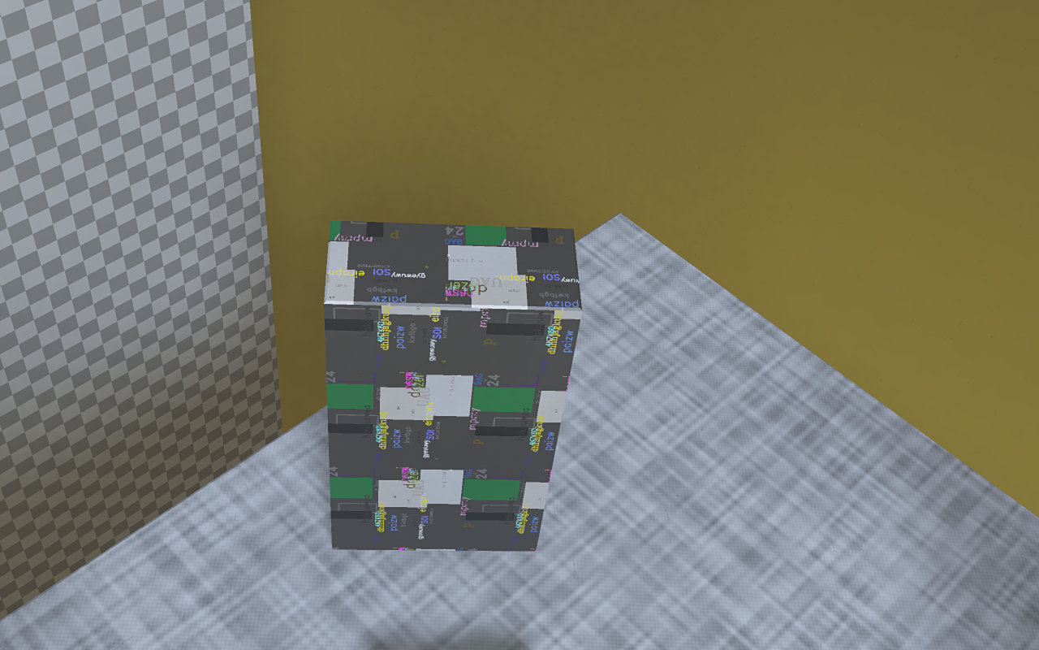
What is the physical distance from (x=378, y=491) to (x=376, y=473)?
1.3 centimetres

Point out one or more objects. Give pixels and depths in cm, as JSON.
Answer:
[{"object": "box", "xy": [446, 381], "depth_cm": 46.6}]

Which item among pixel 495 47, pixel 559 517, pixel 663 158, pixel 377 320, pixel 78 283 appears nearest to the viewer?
pixel 377 320

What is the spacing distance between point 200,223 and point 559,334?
0.633 meters

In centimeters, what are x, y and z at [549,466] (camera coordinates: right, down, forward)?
(1.2, 5.7, 50.9)

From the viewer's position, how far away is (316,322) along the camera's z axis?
5.556 ft

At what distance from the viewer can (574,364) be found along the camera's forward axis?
0.632m

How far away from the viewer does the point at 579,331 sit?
64.6cm

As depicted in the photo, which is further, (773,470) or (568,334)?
(773,470)

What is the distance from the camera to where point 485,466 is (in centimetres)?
50.7

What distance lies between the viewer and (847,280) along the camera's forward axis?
183.9cm

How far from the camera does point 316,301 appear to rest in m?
1.717

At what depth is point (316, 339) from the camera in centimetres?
167.4

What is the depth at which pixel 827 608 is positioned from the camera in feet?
1.813

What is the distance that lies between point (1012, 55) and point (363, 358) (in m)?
2.087

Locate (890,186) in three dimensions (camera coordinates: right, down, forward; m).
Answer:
(0.580, -0.216, 1.988)

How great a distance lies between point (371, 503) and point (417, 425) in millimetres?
56

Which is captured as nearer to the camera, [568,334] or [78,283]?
[568,334]
